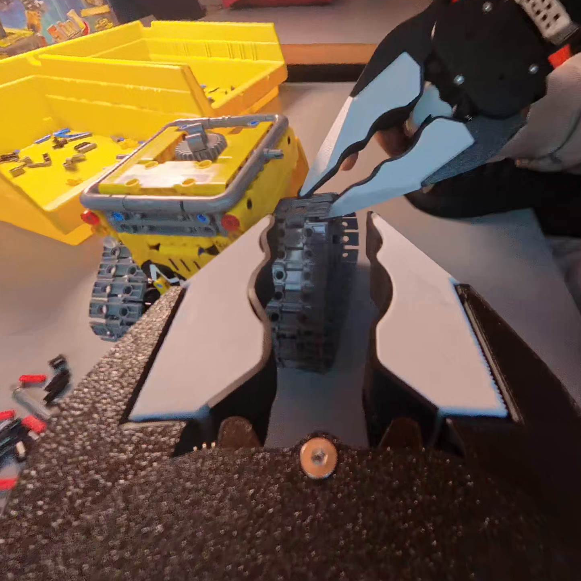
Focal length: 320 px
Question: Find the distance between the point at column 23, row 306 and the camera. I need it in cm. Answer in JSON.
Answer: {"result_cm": 29.4}

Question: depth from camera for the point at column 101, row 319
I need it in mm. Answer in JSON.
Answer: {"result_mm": 200}

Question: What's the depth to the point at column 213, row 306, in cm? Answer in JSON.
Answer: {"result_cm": 9.1}

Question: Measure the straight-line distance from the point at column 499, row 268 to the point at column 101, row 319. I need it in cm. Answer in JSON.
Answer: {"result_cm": 27.9}

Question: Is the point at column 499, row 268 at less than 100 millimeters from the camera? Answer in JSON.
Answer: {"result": false}

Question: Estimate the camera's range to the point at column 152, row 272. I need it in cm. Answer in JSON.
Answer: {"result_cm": 18.3}

